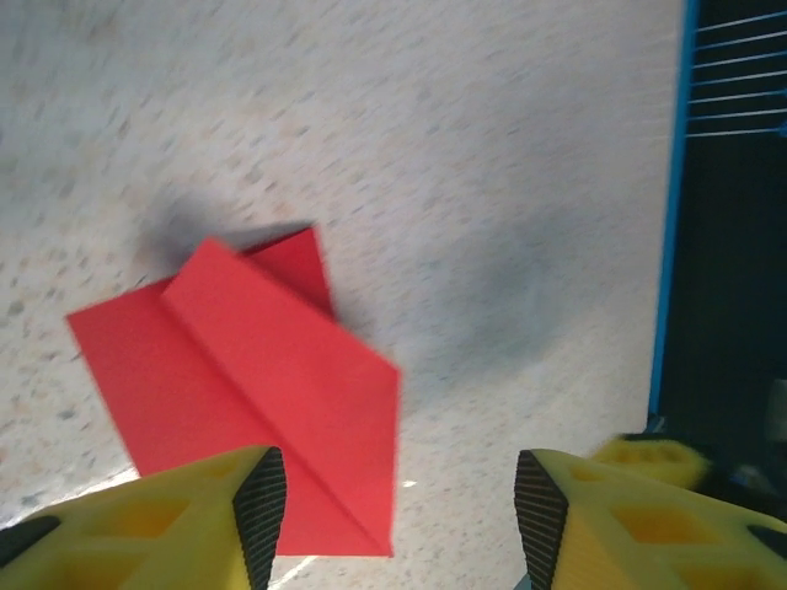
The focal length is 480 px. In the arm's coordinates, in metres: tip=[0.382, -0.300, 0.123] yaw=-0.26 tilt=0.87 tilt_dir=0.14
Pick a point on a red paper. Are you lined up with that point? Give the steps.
Red paper: pixel (178, 412)
Spot straight below the gripper: (178, 358)
Error right in the image ≈ -0.001 m
Error up in the image ≈ -0.019 m
Image right, in the arm's axes = (cos(yaw), sin(yaw)) = (cos(-0.26), sin(-0.26)) = (0.966, -0.257)
Image up, in the arm's axes = (-sin(yaw), cos(yaw)) = (0.257, 0.966)
Move = error right × image right + error up × image up = -0.001 × (0.966, -0.257) + (-0.019) × (0.257, 0.966) = (-0.006, -0.018) m
Goal = tip + move = (0.382, -0.300) + (-0.006, -0.018) = (0.376, -0.318) m
Length of the move = √((-0.006)² + (-0.018)²) = 0.019 m
Lined up (within 0.02 m)? 0.019 < 0.02, so yes
